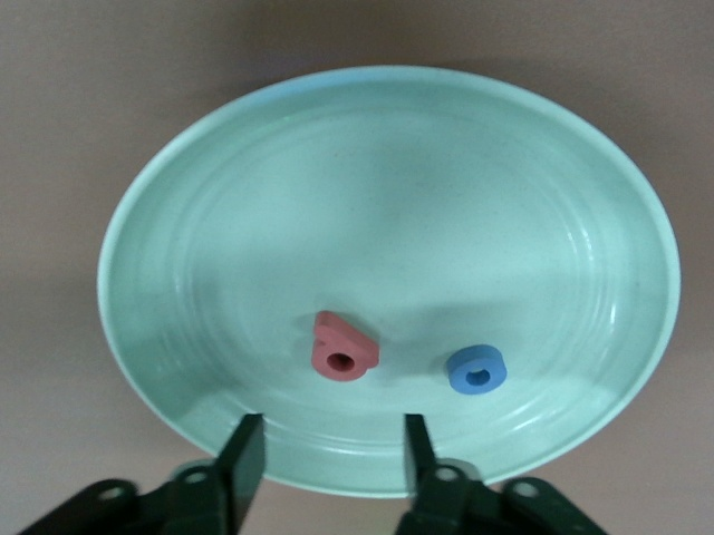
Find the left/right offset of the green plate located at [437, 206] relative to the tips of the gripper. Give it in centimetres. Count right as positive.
3.6

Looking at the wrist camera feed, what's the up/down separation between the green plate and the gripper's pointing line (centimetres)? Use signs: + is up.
8.6

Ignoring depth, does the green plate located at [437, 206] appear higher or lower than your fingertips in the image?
higher

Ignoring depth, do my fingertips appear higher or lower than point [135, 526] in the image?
higher

